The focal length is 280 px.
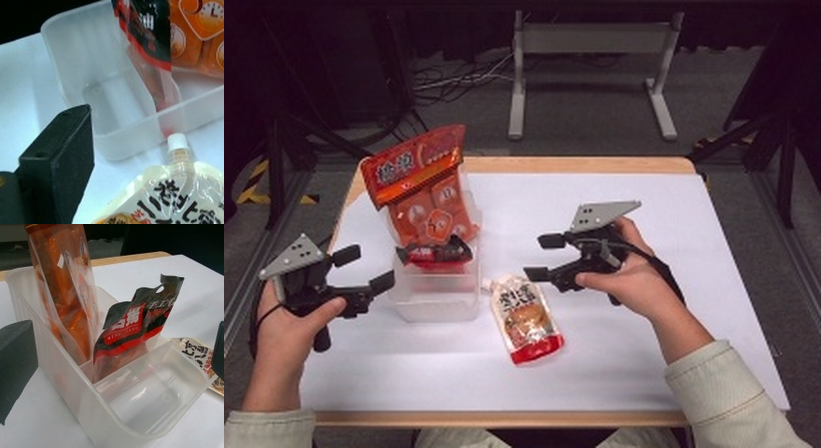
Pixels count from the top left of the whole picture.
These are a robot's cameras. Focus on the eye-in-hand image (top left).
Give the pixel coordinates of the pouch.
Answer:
(165,219)

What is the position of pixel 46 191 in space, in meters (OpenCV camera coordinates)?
(-0.015, 0.018, 0.068)

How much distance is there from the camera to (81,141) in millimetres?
82

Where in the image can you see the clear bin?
[95, 104]

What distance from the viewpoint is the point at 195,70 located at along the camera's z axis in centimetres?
29.5

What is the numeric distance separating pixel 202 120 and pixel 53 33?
0.174m

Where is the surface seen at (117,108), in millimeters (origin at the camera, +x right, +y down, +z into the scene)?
(7, -4, 315)

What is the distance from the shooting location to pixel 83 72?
1.101ft

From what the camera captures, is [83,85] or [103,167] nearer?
[103,167]

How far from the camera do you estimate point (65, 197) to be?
0.238ft

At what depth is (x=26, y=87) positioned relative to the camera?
376mm

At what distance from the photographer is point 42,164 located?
0.218 ft

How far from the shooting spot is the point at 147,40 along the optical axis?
208 mm

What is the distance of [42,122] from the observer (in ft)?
1.066

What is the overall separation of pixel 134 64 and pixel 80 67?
98mm

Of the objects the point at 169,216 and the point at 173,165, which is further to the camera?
the point at 173,165

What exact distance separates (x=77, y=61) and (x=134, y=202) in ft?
0.568

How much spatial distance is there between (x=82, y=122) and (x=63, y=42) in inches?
9.30
